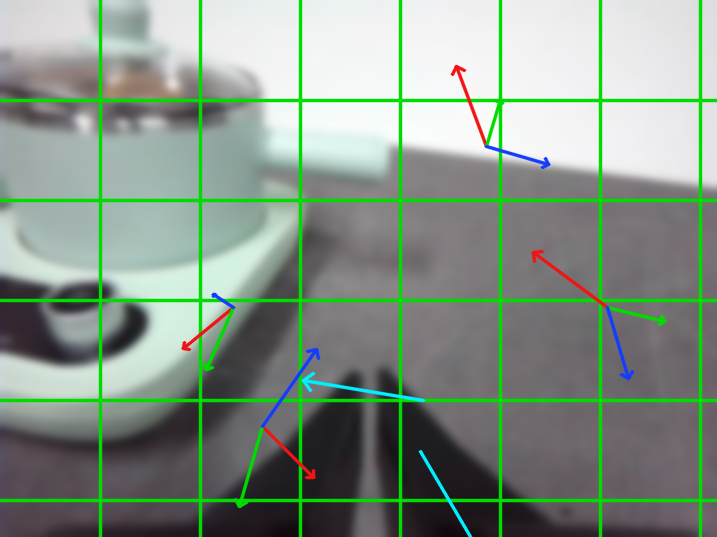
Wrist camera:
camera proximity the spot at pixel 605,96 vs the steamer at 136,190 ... steamer at 136,190
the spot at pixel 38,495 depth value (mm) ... 226
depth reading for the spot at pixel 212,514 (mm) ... 70
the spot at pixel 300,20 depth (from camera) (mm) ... 666
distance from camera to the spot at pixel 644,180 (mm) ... 673
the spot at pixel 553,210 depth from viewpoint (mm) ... 559
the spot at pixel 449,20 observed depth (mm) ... 637
